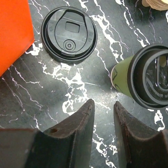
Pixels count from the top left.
[request] How much approach distance remains between the fingertips and the loose black lid located at (x=69, y=34)? Use m.
[reply] 0.125 m
[request] Left or right of the gripper: the loose black lid located at (x=69, y=34)?
[reply] Left
